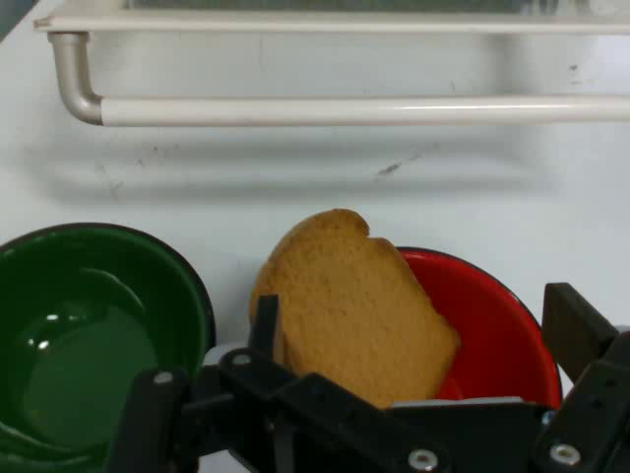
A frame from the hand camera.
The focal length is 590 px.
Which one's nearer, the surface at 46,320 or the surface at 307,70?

The surface at 46,320

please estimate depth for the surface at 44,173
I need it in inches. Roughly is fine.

18 inches

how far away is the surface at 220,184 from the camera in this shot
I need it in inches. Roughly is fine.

18 inches

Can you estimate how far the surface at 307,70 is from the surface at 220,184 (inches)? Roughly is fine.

6 inches

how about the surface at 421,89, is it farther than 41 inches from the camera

No

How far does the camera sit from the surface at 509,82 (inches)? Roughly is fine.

21 inches

